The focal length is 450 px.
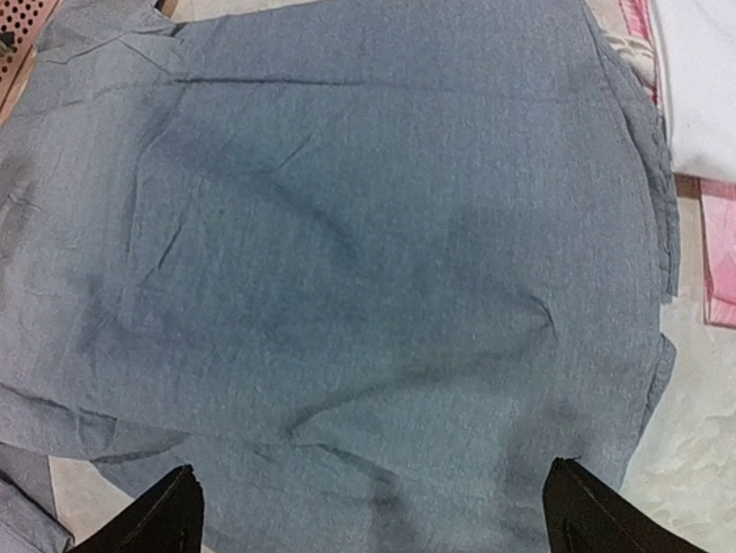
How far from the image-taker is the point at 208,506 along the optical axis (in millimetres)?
241

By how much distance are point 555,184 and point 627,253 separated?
5.5 centimetres

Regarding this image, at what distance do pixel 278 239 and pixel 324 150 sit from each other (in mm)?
63

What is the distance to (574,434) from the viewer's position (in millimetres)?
199

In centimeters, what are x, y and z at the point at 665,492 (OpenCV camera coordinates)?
(15.6, 11.4, 18.0)

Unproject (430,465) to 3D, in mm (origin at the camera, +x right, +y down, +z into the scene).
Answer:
(31, 95, 209)

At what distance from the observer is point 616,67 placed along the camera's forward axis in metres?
0.22

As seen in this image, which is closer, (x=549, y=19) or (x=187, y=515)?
(x=187, y=515)

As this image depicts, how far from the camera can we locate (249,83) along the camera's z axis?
29.5 centimetres

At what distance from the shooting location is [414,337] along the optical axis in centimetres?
22.6

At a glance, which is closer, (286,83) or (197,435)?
(197,435)

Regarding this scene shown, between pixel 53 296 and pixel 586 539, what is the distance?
1.209ft

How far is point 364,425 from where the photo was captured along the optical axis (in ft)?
0.71

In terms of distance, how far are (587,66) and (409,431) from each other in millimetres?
238

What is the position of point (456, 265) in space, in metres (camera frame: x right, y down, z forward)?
(0.046, -0.006, 0.232)

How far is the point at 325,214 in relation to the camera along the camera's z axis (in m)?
0.25

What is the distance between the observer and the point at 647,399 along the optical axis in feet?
0.62

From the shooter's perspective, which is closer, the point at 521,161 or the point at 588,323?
the point at 588,323

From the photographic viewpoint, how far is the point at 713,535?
0.542 feet

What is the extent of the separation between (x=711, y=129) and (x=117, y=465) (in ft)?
1.37

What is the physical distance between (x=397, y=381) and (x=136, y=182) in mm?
237

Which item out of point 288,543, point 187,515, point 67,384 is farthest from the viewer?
point 67,384

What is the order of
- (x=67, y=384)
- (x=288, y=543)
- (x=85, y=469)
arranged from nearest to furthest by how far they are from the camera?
(x=288, y=543), (x=67, y=384), (x=85, y=469)
